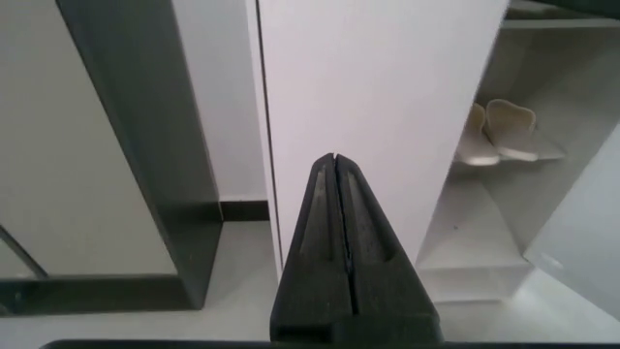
**Question:** Is point column 394, row 177 further back in the scene than point column 21, row 331?
**Answer:** no

**Question:** Which one is more distant from the lens: point column 170, row 322 or point column 603, row 195?
**Answer:** point column 170, row 322

**Question:** Determine whether point column 36, row 24 is located at a distance greater than 20 cm from the camera.
**Answer:** yes

**Question:** Work out how far point column 303, row 22 is from the camera's viewpoint.
**Answer:** 32.4 cm

**Question:** I want to know how far point column 546, row 270 is from the camera.
**Answer:** 59.6 cm

